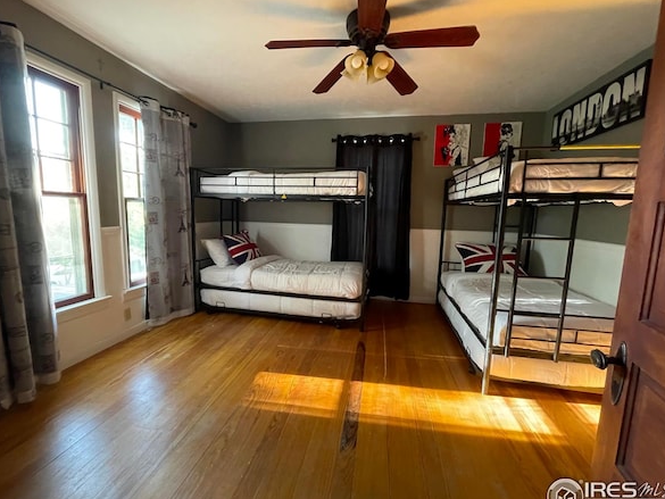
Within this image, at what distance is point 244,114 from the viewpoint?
13.0 ft

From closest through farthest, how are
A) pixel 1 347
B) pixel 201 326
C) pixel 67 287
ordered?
pixel 1 347
pixel 67 287
pixel 201 326

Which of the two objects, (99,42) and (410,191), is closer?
(99,42)

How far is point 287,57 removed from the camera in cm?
245

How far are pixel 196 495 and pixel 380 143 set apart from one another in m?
3.77

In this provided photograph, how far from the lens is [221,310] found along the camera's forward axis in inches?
137

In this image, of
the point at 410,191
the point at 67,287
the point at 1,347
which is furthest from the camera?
the point at 410,191

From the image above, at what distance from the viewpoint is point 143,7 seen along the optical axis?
188 centimetres

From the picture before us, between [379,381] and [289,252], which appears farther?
[289,252]

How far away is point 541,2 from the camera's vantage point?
181 cm

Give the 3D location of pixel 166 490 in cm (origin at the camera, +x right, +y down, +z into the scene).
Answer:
(-71, 103, 130)

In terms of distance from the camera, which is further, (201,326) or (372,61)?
(201,326)

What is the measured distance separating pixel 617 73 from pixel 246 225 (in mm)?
4130

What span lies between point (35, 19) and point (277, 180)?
6.50ft

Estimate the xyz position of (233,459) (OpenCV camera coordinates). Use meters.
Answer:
(-0.48, 1.02, 1.48)

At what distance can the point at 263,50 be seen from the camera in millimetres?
2370

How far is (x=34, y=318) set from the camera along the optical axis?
187 centimetres

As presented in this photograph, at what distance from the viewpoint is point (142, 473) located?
1380 mm

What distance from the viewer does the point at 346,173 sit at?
10.2 ft

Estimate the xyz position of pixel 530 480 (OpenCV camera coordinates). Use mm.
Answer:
(903, 1058, 1449)

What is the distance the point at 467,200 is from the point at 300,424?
252 centimetres

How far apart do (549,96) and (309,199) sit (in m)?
2.65

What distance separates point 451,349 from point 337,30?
105 inches
